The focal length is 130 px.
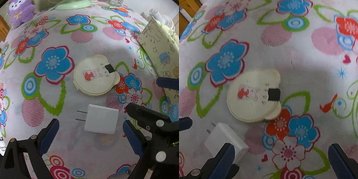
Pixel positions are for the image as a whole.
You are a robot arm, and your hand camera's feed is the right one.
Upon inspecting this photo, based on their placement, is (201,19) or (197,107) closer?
(197,107)

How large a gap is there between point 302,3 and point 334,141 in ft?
0.89

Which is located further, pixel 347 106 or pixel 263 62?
pixel 263 62

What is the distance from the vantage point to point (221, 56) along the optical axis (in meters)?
0.23

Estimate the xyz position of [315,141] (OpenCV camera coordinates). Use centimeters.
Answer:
(5.5, 6.1, 14.1)

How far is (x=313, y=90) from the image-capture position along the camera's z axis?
16.5cm

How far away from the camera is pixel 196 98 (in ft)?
0.68

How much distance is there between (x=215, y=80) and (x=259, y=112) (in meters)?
0.10

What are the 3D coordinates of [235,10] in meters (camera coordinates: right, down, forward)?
(-0.085, -0.198, 0.280)

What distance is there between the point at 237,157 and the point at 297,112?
92 millimetres

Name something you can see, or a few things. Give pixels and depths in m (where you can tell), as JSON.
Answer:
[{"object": "compact", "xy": [254, 98], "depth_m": 0.170}, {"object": "charger", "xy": [225, 140]}]

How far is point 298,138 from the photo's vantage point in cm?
14.7

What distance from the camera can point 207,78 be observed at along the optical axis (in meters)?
0.21

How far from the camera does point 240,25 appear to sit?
24.9cm

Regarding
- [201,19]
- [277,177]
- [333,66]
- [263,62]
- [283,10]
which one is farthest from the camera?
[201,19]

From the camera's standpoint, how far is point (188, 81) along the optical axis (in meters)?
0.23

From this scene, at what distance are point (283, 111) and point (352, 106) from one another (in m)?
0.09

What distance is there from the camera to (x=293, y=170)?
13.4cm
